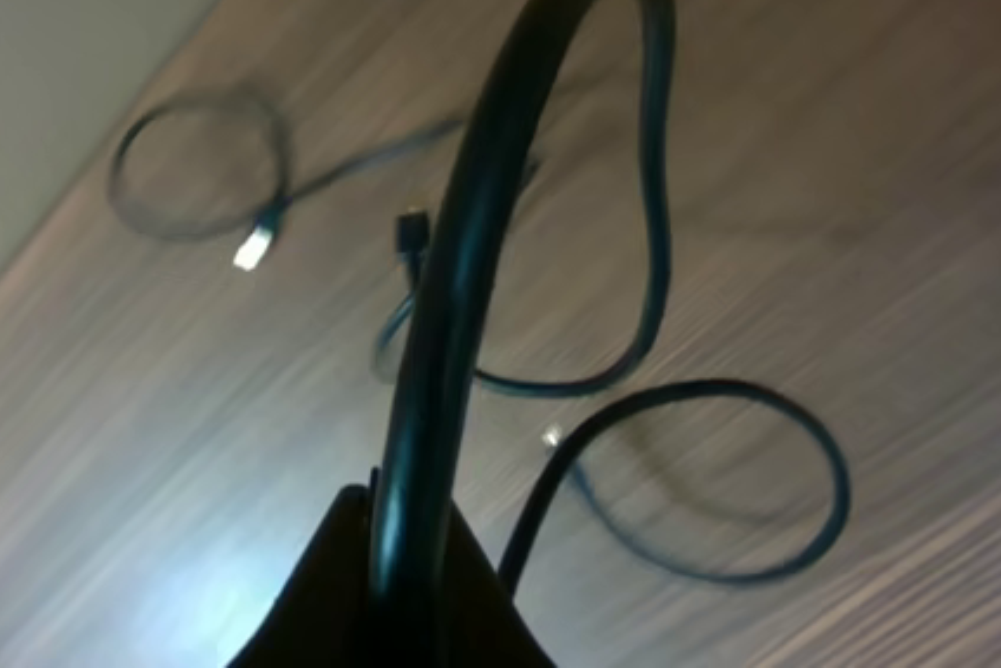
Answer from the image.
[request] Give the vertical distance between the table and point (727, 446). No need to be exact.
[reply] 0 cm.
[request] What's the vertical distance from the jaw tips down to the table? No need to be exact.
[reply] 31 cm.
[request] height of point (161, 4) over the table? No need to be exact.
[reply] 3 cm.
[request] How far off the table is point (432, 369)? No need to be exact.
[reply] 33 cm.
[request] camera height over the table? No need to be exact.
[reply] 40 cm.
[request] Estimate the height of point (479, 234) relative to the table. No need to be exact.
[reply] 33 cm.
